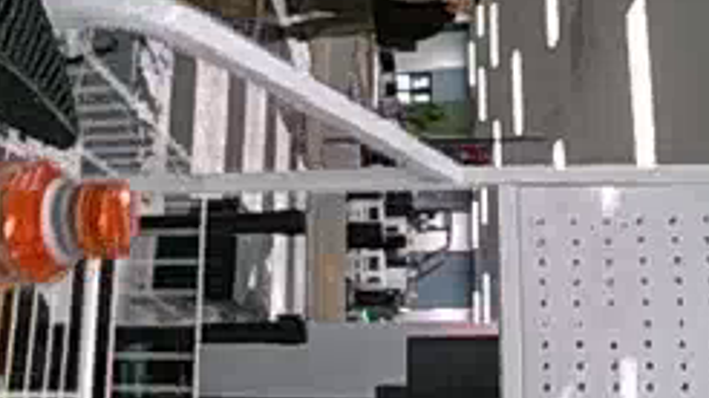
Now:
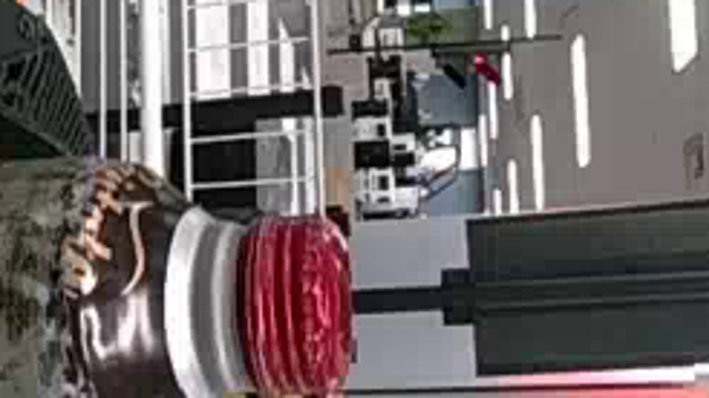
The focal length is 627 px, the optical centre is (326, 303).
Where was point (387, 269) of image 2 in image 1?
[349, 366]
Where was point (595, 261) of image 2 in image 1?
hidden
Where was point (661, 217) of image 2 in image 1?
hidden
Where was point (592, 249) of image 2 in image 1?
hidden
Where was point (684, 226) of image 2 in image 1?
hidden
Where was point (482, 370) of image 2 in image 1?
out of view
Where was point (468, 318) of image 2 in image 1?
out of view
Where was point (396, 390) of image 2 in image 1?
out of view
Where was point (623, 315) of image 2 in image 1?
out of view
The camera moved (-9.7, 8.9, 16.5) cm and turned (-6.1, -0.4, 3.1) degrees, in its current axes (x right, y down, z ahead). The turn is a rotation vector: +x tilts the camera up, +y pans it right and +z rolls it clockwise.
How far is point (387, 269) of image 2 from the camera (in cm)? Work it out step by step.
Match in image 1: (349, 366)
Lens distortion: small
Corrected for the turn = (349, 366) rotated by (6.1, 0.4, -3.1) degrees = (355, 298)
Shift in x = 355 − 387 = -32 px
Pixels from centre = 355 − 326 = 29 px
Depth = (focal length × move right − pixels from centre × move ahead) / shift = (627 × (-9.7) − 29 × 16.5) / (-32) = (-6081.9 − 478.5) / (-32) = -6560.4 / (-32) = 205.0 cm
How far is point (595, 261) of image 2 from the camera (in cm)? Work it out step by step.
Match in image 1: hidden, so can't triangulate
Estimated depth ≈ 125.7 cm
